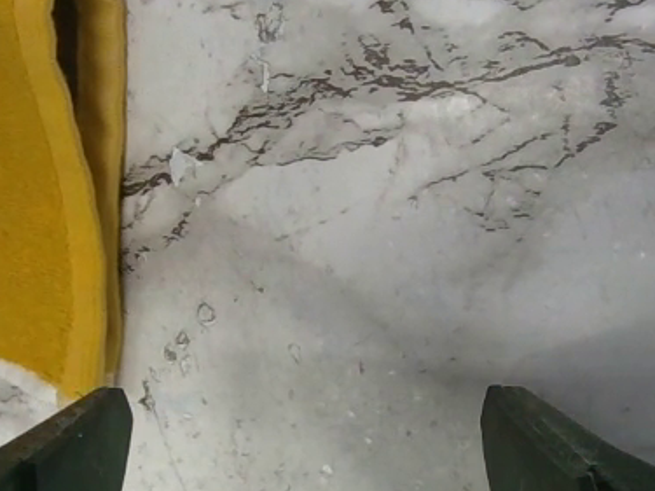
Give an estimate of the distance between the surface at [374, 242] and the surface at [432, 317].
20 millimeters.

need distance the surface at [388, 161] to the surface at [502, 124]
25 millimeters.

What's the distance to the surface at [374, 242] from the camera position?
162 millimeters.

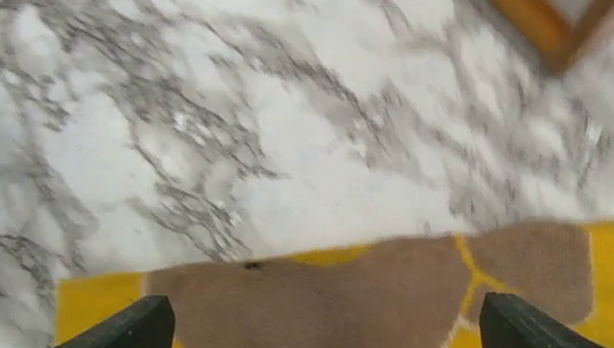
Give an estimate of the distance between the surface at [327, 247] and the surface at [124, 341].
163 millimeters.

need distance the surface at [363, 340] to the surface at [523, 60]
163 millimeters.

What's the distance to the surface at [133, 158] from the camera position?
290 millimeters.

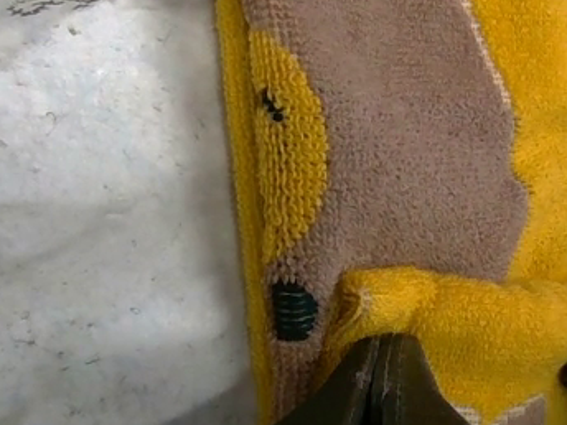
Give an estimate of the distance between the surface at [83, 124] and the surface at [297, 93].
38 millimeters.

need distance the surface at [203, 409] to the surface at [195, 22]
74 millimeters.

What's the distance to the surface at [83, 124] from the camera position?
131 millimeters.

